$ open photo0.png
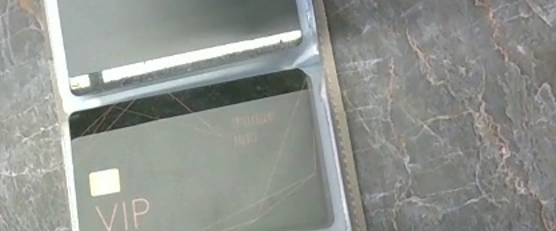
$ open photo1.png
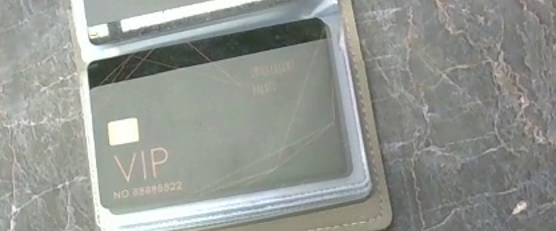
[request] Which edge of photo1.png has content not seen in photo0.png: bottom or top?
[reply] bottom
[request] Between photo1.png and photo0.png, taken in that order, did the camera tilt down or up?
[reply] up
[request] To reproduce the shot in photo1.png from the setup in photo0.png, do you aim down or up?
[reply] down
